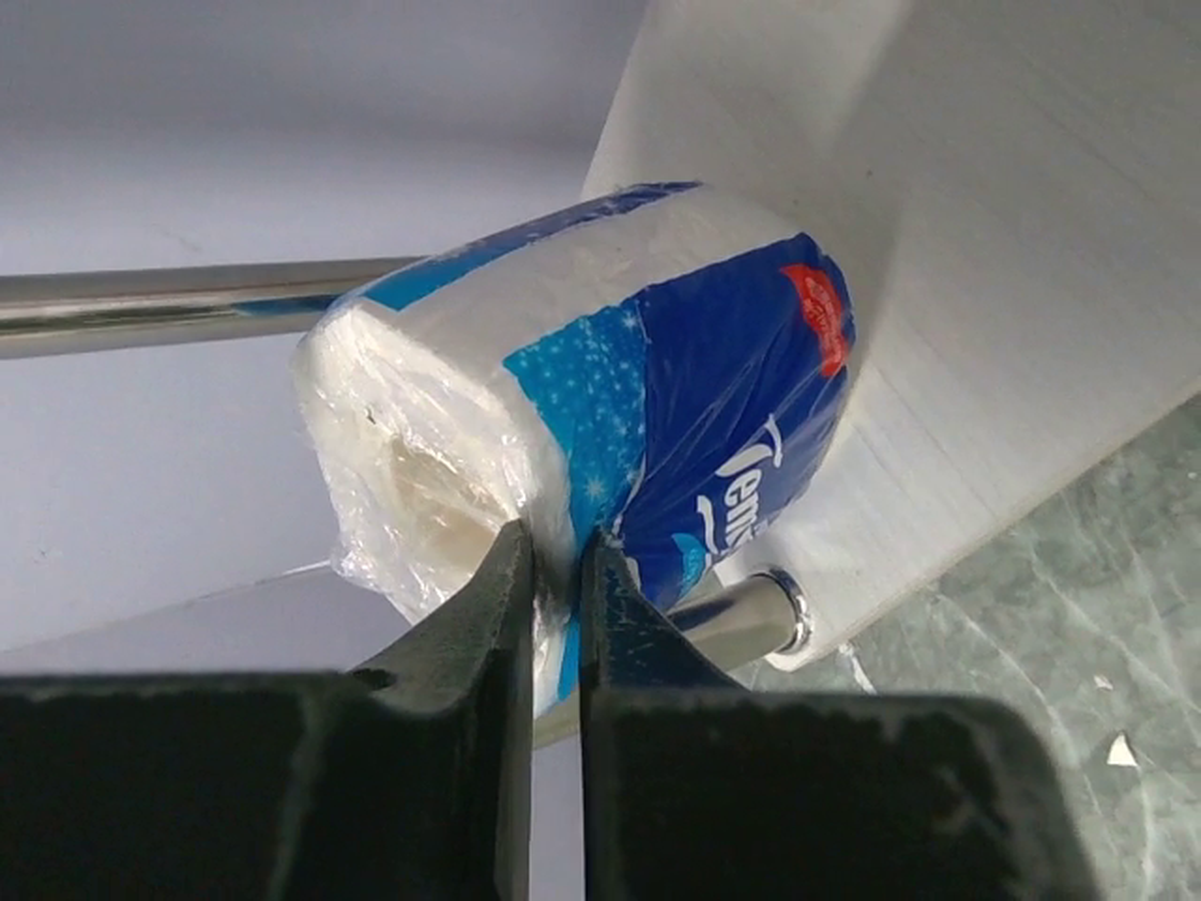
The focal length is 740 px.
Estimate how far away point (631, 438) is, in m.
0.130
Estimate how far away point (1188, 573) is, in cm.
19.7
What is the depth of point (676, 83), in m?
0.242
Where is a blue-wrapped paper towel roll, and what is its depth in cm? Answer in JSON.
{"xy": [620, 365], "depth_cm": 12.9}
